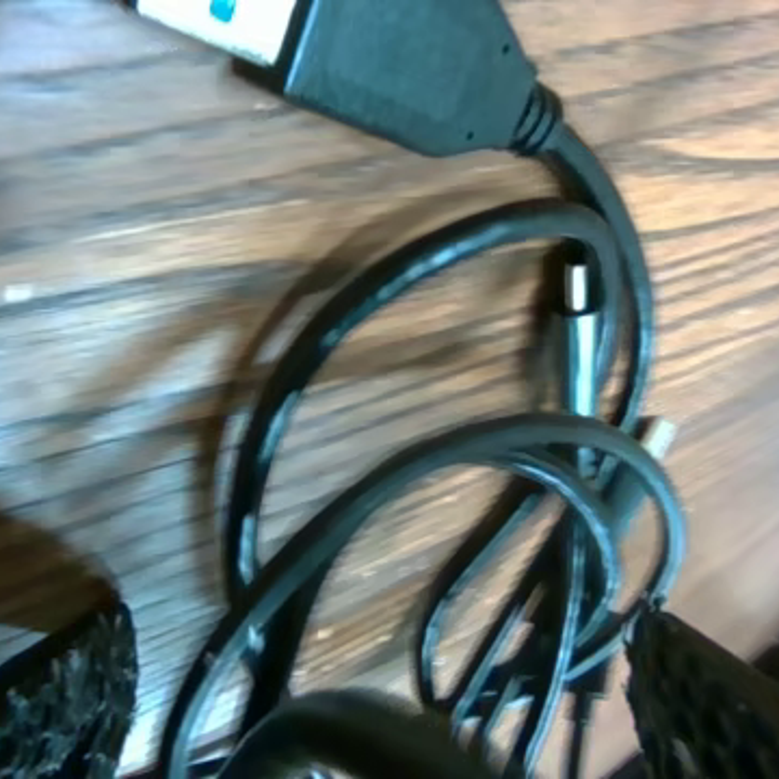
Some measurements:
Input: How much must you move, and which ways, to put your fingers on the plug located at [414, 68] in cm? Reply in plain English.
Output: 0.3 centimetres right, 7.0 centimetres up and 0.7 centimetres forward from the fingertips.
